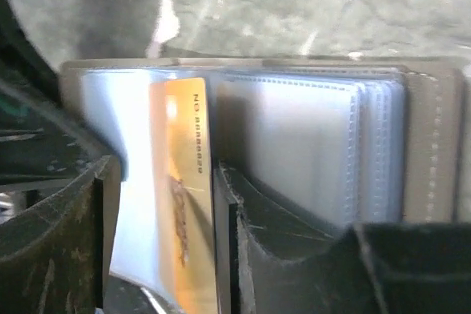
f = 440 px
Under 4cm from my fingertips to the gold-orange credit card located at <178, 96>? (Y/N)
Y.
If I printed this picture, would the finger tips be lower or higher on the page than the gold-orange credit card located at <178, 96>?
Lower.
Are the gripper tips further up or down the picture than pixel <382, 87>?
Down.
